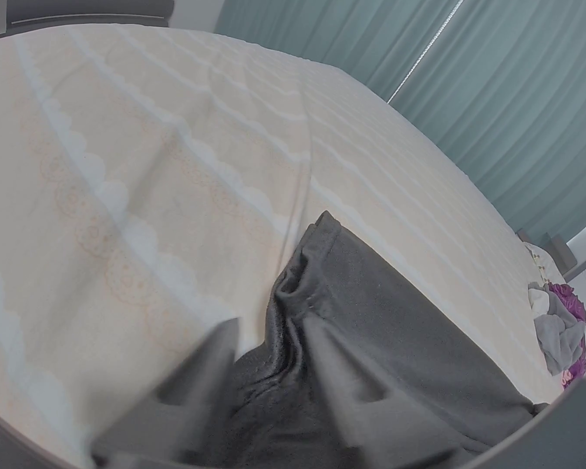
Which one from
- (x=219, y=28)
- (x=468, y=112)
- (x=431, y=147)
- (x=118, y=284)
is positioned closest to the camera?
(x=118, y=284)

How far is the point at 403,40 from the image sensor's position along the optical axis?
999mm

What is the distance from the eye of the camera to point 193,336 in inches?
3.53

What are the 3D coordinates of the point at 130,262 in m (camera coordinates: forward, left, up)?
(0.090, 0.075, -0.015)

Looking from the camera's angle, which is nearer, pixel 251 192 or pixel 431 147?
pixel 251 192

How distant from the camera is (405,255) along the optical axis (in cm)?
21.4

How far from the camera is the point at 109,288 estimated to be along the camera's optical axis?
0.261 feet

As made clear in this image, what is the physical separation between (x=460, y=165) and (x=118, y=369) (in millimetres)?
1730

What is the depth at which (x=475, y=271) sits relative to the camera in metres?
0.296

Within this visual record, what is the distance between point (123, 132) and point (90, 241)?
0.284 ft

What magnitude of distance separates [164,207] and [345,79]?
3.336 feet

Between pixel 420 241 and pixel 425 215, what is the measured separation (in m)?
0.078

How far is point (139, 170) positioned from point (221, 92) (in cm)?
16.1

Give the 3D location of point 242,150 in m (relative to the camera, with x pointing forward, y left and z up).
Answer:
(0.175, 0.042, 0.069)

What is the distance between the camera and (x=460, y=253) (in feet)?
0.985

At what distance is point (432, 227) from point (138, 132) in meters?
0.352

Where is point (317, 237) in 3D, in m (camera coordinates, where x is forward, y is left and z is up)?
(0.160, -0.017, -0.003)

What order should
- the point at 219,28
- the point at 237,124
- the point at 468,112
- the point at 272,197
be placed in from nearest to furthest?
the point at 272,197 → the point at 237,124 → the point at 468,112 → the point at 219,28

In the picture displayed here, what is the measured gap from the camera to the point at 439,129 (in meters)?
1.201

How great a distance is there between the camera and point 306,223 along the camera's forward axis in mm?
166

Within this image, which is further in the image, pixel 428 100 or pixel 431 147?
pixel 428 100

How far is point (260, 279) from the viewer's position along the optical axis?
0.122m

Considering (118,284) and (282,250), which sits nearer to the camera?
(118,284)
